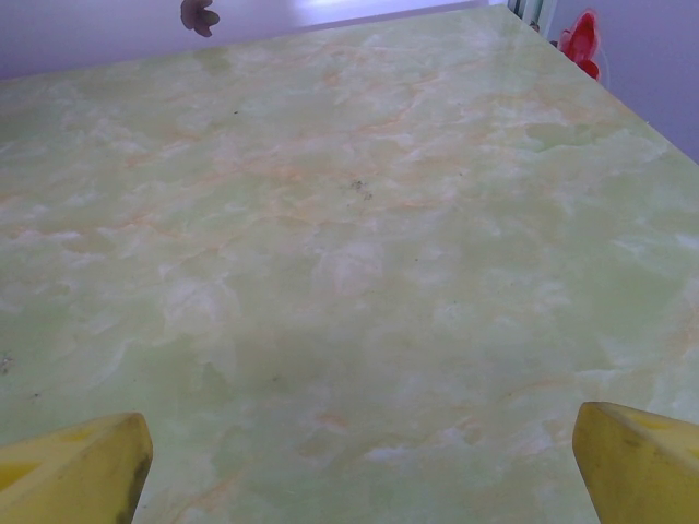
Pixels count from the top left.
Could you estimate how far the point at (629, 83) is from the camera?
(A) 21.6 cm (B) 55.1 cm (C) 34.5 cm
C
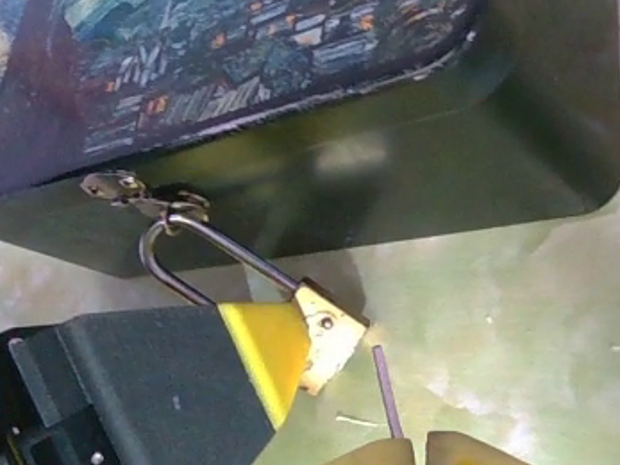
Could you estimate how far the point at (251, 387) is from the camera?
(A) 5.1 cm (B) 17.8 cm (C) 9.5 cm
B
